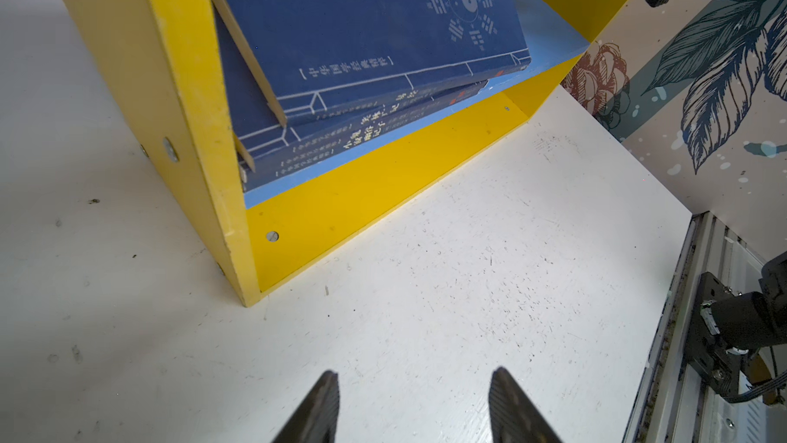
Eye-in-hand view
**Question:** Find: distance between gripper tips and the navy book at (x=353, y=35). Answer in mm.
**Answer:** 140 mm

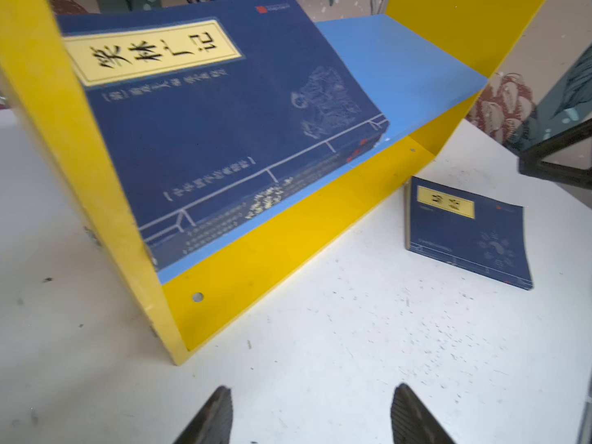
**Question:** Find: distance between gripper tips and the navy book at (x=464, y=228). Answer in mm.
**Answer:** 400 mm

